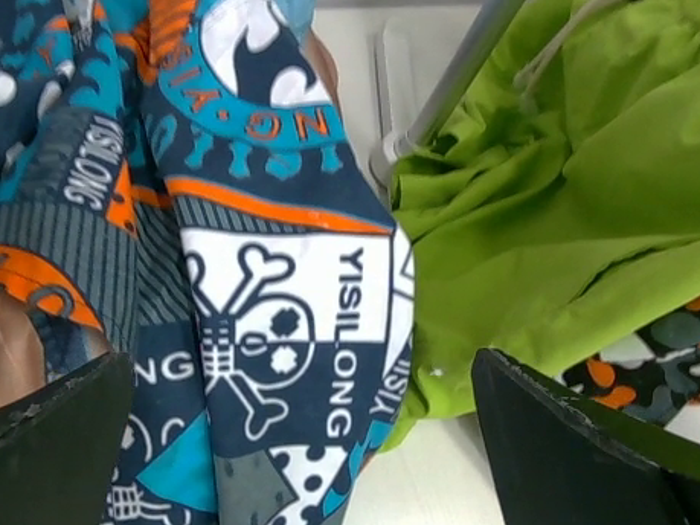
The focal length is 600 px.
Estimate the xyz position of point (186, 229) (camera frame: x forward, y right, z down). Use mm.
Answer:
(266, -74, -15)

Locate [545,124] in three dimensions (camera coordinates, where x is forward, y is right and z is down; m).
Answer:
(0.498, 0.156, -0.112)

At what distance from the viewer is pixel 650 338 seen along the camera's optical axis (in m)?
0.317

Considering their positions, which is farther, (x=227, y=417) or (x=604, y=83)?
(x=604, y=83)

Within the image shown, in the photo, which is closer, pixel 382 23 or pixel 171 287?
pixel 171 287

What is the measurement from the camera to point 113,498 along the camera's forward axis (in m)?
0.264

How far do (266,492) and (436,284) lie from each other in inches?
7.78

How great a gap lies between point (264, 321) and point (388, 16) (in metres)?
0.522

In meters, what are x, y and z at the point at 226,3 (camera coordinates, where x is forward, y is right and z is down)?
(0.342, -0.071, -0.148)

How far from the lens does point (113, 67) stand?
13.11 inches

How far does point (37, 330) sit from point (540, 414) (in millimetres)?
224

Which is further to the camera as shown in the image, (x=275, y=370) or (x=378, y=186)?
(x=378, y=186)

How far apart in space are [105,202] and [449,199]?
296 millimetres

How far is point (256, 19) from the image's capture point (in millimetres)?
344

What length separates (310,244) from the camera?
280 millimetres

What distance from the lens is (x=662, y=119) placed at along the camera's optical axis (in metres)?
0.324

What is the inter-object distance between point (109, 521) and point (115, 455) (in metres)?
0.166

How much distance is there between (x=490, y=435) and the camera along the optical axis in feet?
0.453

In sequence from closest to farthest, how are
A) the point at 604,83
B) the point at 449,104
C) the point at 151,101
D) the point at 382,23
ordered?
the point at 151,101 < the point at 604,83 < the point at 449,104 < the point at 382,23

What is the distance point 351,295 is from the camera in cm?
28.7

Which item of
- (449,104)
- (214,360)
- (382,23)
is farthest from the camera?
(382,23)

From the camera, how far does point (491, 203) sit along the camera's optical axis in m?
0.502

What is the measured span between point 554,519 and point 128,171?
0.856 feet
